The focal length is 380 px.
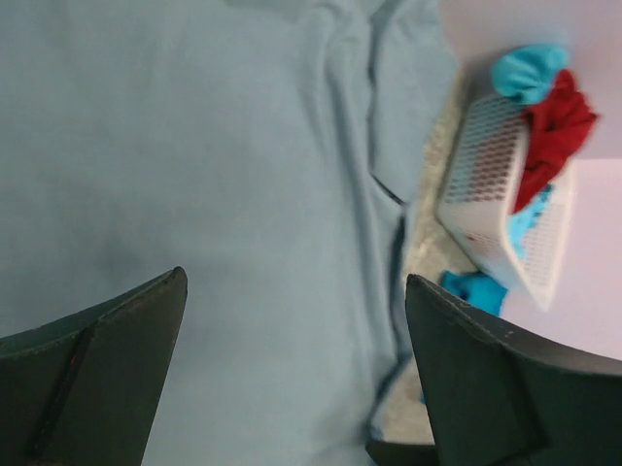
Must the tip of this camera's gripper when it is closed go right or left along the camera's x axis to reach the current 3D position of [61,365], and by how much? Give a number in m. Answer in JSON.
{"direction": "left", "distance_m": 0.044}

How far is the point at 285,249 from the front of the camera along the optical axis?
32.8 cm

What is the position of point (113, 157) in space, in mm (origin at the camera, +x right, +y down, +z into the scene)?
(-114, -45, 220)

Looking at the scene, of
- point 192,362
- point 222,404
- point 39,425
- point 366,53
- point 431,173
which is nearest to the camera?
point 39,425

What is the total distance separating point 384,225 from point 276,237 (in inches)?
6.46

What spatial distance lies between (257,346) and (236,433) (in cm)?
7.3

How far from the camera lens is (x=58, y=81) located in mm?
197

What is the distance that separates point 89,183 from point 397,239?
0.34m

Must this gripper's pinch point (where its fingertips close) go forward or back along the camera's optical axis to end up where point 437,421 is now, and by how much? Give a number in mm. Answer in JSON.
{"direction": "back", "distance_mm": 38}

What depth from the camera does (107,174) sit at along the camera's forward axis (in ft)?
0.72

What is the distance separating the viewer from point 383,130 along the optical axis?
0.41 m

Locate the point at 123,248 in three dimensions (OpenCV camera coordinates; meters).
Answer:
(-0.113, 0.008, 0.230)

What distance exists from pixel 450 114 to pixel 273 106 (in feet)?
1.07

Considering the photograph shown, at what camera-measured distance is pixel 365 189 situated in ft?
1.32

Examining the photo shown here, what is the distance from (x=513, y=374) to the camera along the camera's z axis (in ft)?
0.23

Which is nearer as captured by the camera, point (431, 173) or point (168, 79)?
point (168, 79)

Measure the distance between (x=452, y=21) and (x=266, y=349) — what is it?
44.1 cm

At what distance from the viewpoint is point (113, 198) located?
0.22m

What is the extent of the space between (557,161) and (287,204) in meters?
0.39

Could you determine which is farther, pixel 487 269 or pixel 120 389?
pixel 487 269

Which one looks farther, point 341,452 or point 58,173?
point 341,452

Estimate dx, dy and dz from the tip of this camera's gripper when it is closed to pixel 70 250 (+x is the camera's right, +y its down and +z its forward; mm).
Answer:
(-127, -9, 60)

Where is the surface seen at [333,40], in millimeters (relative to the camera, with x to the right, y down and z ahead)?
(22, -177, 343)

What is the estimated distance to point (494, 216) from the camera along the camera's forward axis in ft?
1.47

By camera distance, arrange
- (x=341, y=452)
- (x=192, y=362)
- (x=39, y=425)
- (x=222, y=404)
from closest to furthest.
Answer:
(x=39, y=425) → (x=192, y=362) → (x=222, y=404) → (x=341, y=452)

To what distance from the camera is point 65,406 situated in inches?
3.03

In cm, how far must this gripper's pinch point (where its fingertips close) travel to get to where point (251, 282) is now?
16.2
